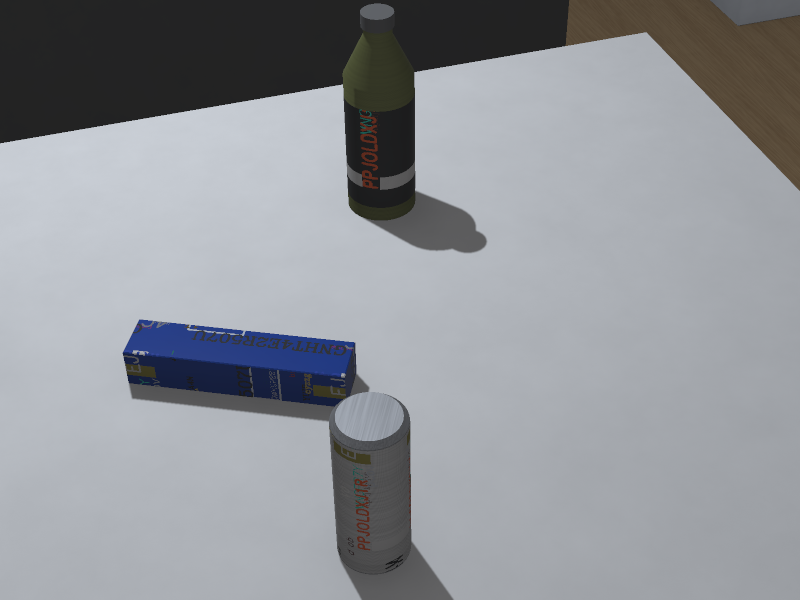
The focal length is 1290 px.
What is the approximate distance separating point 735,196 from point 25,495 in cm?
71.3

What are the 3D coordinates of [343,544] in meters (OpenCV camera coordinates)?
(-0.039, 0.170, 0.895)

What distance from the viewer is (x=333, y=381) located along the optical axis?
39.97 inches

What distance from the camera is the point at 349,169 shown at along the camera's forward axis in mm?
1210

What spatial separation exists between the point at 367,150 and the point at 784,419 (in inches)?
17.15

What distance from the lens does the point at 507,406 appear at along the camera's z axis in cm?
103.2

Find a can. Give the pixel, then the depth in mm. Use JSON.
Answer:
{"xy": [371, 481], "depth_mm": 839}

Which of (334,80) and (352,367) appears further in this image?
(334,80)

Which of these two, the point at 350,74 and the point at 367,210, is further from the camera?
the point at 367,210

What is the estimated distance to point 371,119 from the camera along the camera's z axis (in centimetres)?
115.4

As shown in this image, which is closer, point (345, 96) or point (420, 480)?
point (420, 480)

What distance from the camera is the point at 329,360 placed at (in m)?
1.024

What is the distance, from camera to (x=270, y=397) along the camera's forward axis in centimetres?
103.9

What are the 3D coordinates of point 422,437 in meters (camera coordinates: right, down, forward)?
(0.018, 0.108, 1.007)

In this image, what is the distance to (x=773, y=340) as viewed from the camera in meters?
1.089

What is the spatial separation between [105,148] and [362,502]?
2.038 ft

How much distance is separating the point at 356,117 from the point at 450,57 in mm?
599

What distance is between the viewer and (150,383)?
105.3 centimetres
